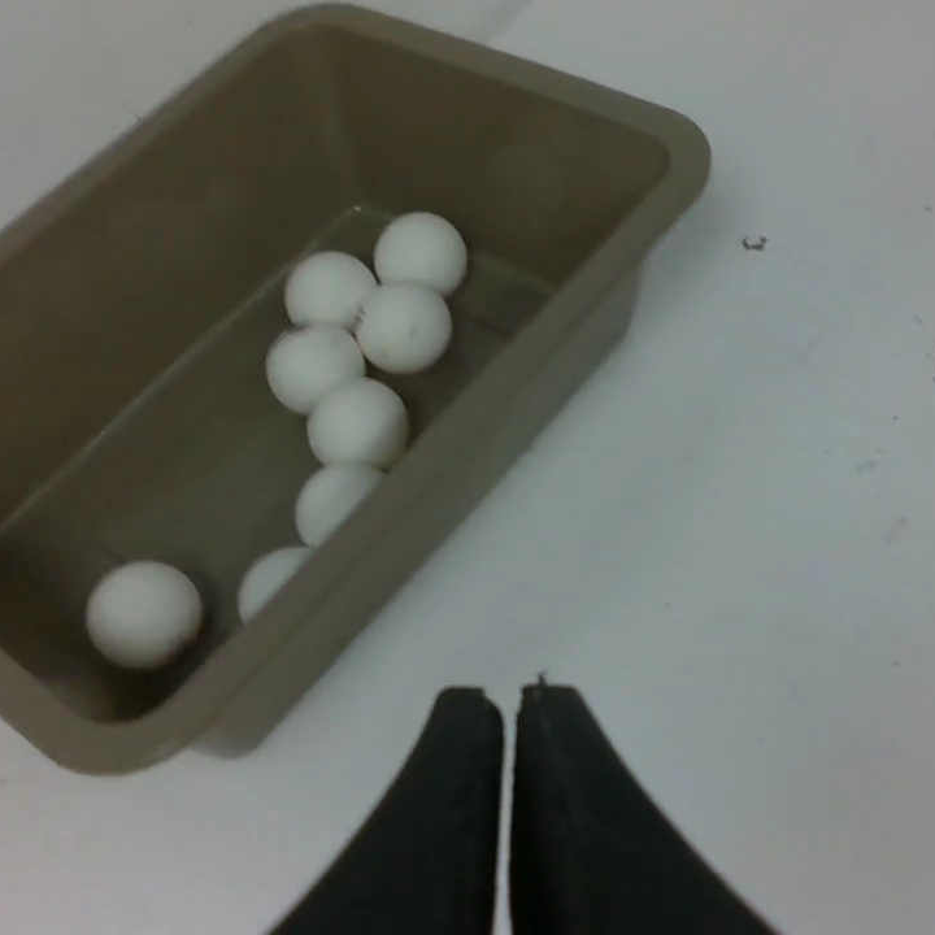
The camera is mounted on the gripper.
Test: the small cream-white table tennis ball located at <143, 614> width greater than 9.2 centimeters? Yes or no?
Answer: no
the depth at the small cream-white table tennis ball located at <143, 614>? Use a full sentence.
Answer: The small cream-white table tennis ball located at <143, 614> appears at a camera distance of 41.8 centimeters.
